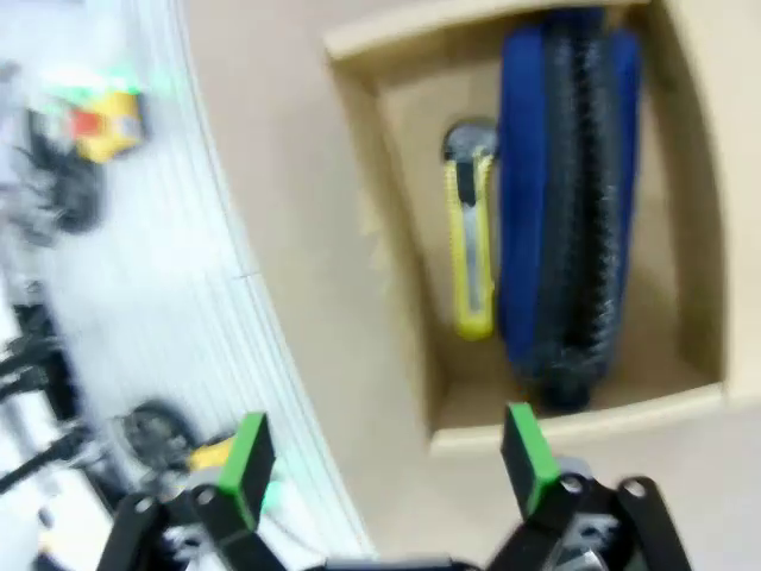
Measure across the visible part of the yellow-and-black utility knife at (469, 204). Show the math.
Actual size ≈ 15.3 cm
Endpoints: (469, 120), (469, 339)
Size in the image = 339 - 120 = 219 px
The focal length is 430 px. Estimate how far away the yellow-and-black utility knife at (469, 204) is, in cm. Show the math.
Depth = focal length × actual size / size in the image = 430 × 15.3 / 219 = 30.0 cm
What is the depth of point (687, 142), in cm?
18.6
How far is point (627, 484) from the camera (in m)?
0.086
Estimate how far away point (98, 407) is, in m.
0.688
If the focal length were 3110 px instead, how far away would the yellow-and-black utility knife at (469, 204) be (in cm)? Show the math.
Depth = focal length × actual size / size in the image = 3110 × 15.3 / 219 = 217.3 cm
